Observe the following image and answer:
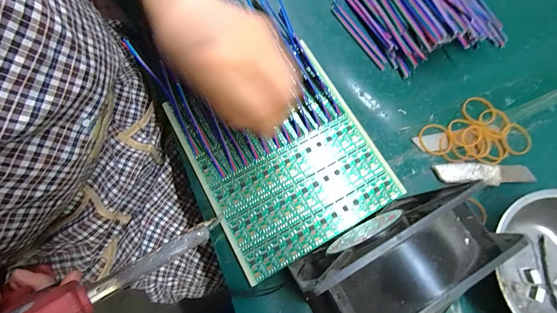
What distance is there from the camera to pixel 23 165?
0.661 feet

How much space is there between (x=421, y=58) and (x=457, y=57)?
63 millimetres

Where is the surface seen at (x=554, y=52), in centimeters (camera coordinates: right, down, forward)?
(32.4, -12.2, 32.2)

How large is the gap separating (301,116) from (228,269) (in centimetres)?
16.2

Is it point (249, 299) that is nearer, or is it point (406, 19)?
point (249, 299)

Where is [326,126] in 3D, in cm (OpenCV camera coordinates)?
(4.9, -3.1, 28.0)

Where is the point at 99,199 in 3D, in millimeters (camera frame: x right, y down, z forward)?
(-202, 49, 308)

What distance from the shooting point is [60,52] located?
0.195 meters

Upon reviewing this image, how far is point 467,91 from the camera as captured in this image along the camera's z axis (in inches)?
11.89

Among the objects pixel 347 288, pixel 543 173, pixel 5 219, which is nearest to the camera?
pixel 347 288

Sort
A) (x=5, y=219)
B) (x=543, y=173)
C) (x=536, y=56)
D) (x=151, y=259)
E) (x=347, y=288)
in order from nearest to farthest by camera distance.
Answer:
1. (x=347, y=288)
2. (x=151, y=259)
3. (x=5, y=219)
4. (x=543, y=173)
5. (x=536, y=56)

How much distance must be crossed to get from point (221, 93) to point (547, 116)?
354 millimetres

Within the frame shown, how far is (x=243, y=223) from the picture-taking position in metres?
0.249

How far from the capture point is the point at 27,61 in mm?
180

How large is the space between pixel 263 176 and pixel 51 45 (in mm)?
185

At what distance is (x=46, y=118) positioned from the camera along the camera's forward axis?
197mm

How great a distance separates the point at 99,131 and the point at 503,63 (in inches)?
17.31

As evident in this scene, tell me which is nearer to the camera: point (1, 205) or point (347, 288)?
point (347, 288)

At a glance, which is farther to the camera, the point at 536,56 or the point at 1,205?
the point at 536,56

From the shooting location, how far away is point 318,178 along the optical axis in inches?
10.34

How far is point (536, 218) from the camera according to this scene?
25.4cm

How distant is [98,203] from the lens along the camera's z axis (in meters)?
0.303

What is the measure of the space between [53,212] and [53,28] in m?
0.162
